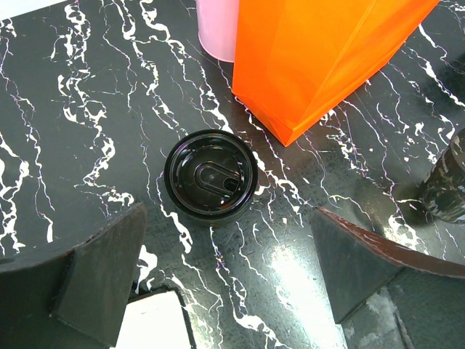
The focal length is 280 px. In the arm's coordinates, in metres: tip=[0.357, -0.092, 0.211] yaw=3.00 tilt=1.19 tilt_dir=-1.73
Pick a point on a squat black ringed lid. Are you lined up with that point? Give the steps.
Squat black ringed lid: pixel (211, 166)
Spot straight below the gripper: (225, 247)
Error right in the picture: about -0.017 m
Error up in the picture: about 0.073 m
Picture right, in the arm's axes = (cos(yaw), sin(yaw)) = (cos(3.00), sin(3.00)) = (-0.990, 0.141)
Picture up, in the arm's axes = (-sin(yaw), cos(yaw)) = (-0.141, -0.990)
Move = error right * picture right + error up * picture up = -0.017 * (-0.990, 0.141) + 0.073 * (-0.141, -0.990) = (0.007, -0.075) m
New position = tip + move = (0.357, -0.092) + (0.007, -0.075) = (0.364, -0.167) m
Distance to move = sqrt(0.007^2 + (-0.075)^2) = 0.075 m
Lined up (within 0.02 m)? 0.075 >= 0.02, so no
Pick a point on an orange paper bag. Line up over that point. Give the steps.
Orange paper bag: pixel (306, 52)
Spot straight below the gripper: (225, 247)
Error right in the picture: about 0.061 m
Error up in the picture: about 0.139 m
Picture right, in the arm's axes = (cos(yaw), sin(yaw)) = (cos(3.00), sin(3.00)) = (-0.990, 0.141)
Picture up, in the arm's axes = (-sin(yaw), cos(yaw)) = (-0.141, -0.990)
Move = error right * picture right + error up * picture up = 0.061 * (-0.990, 0.141) + 0.139 * (-0.141, -0.990) = (-0.080, -0.129) m
New position = tip + move = (0.357, -0.092) + (-0.080, -0.129) = (0.277, -0.221) m
Distance to move = sqrt((-0.080)^2 + (-0.129)^2) = 0.152 m
Already lined up (within 0.02 m)? 0.152 >= 0.02, so no
